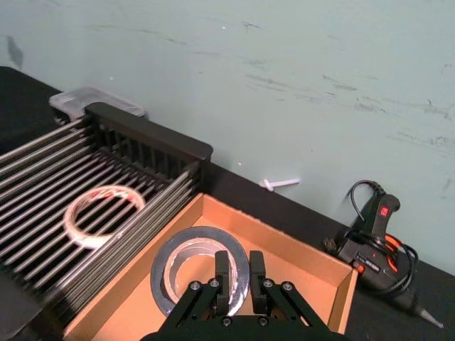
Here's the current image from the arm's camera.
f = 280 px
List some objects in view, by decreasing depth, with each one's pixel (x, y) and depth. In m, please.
1. clear plastic container: [72, 104], 0.485 m
2. white plastic stick: [265, 183], 0.440 m
3. white tape roll: [85, 240], 0.313 m
4. black metal roller rack: [41, 268], 0.296 m
5. cardboard box: [126, 308], 0.281 m

